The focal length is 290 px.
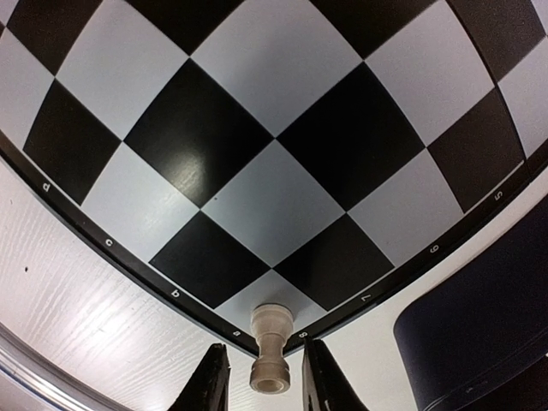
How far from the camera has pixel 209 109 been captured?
7.4 centimetres

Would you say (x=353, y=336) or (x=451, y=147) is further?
(x=353, y=336)

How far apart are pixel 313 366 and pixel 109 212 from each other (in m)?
0.081

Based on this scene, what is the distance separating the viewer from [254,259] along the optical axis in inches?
3.82

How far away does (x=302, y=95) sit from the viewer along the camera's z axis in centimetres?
7.2

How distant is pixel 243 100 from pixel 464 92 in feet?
0.210

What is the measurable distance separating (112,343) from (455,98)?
0.209 m

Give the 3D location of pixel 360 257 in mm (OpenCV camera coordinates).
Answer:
(32, 17, 96)

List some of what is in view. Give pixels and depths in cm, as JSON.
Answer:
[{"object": "cream-white rook", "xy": [271, 360], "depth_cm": 8.6}]

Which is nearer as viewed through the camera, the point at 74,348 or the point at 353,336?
the point at 353,336

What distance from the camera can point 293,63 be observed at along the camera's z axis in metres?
0.068

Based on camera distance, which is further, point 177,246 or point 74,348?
point 74,348

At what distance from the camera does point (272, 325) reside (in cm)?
10.0

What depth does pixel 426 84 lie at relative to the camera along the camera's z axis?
68mm

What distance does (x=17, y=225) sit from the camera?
0.372ft

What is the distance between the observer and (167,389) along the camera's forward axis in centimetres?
17.7

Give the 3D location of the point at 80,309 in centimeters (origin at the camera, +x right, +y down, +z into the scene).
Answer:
(-10.8, 6.0, 13.9)

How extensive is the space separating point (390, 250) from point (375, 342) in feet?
0.258
